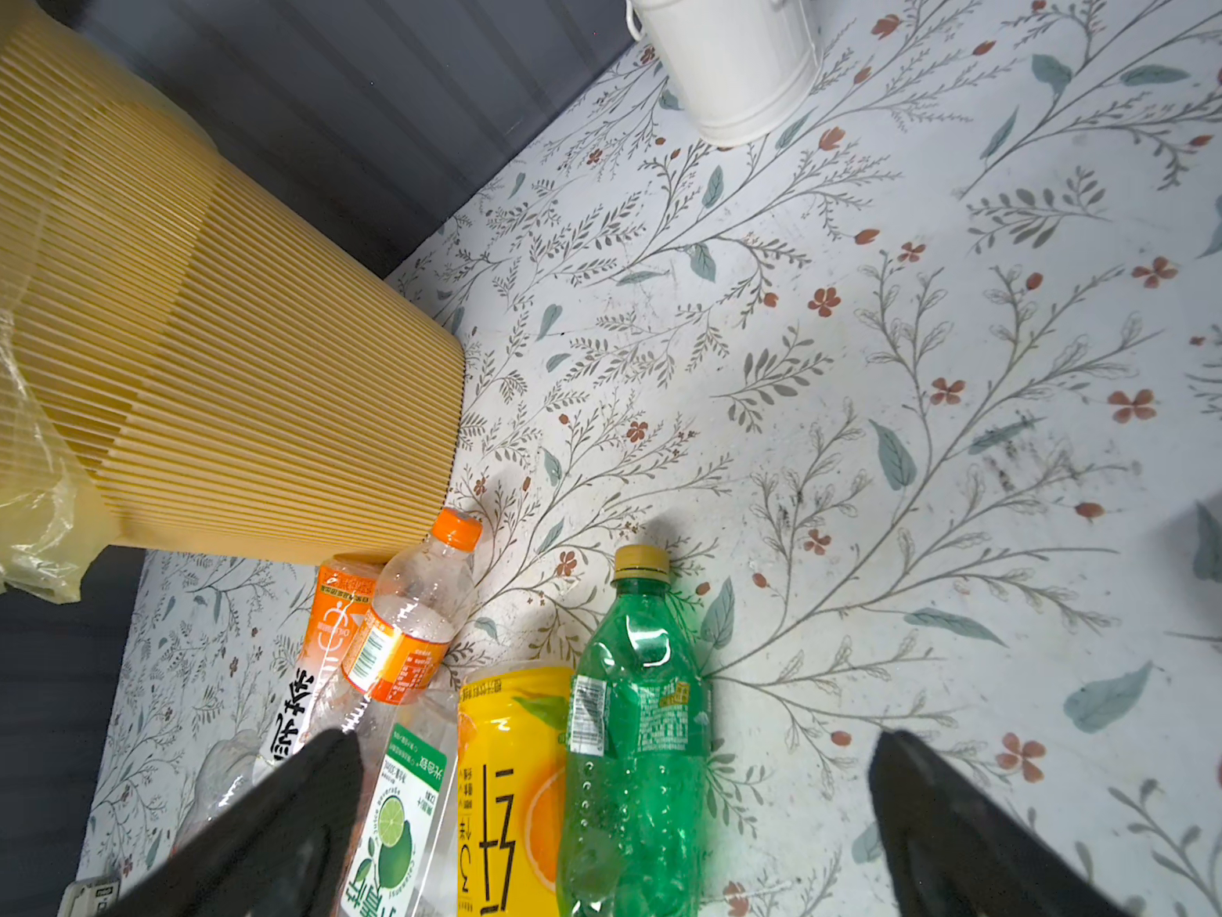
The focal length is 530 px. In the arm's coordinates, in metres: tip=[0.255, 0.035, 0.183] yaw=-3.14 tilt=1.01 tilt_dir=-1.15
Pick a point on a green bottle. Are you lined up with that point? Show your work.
Green bottle: at (636, 735)
Going straight down, the gripper lands at: (830, 729)
Error right in the picture ≈ -0.080 m
Error up in the picture ≈ -0.002 m
Picture right, in the arm's axes = (cos(yaw), sin(yaw)) = (cos(-3.14), sin(-3.14)) = (-1.000, -0.002)
Picture up, in the arm's axes = (-sin(yaw), cos(yaw)) = (0.002, -1.000)
Move = error right * picture right + error up * picture up = -0.080 * (-1.000, -0.002) + (-0.002) * (0.002, -1.000) = (0.080, 0.002) m
Goal = tip + move = (0.255, 0.035) + (0.080, 0.002) = (0.335, 0.037) m
Length of the move = sqrt(0.080^2 + 0.002^2) = 0.080 m
Lined up (within 0.02 m)? 0.080 >= 0.02, so no
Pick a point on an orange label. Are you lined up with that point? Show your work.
Orange label: at (396, 660)
Going straight down, the gripper lands at: (830, 729)
Error right in the picture ≈ -0.240 m
Error up in the picture ≈ 0.035 m
Picture right, in the arm's axes = (cos(yaw), sin(yaw)) = (cos(-3.14), sin(-3.14)) = (-1.000, -0.002)
Picture up, in the arm's axes = (-sin(yaw), cos(yaw)) = (0.002, -1.000)
Move = error right * picture right + error up * picture up = -0.240 * (-1.000, -0.002) + 0.035 * (0.002, -1.000) = (0.240, -0.035) m
Goal = tip + move = (0.255, 0.035) + (0.240, -0.035) = (0.495, 0.000) m
Length of the move = sqrt(0.240^2 + (-0.035)^2) = 0.243 m
Lined up (within 0.02 m)? 0.243 >= 0.02, so no
